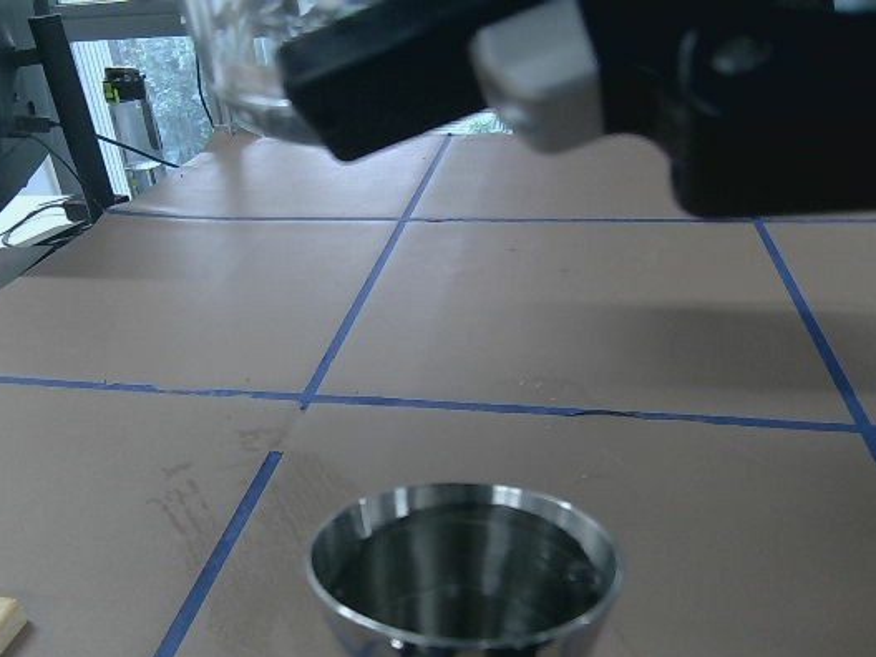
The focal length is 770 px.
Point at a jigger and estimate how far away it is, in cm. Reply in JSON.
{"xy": [467, 593], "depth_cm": 16.8}
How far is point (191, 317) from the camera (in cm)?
73.9
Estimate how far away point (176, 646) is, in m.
0.404
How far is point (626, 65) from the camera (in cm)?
10.1
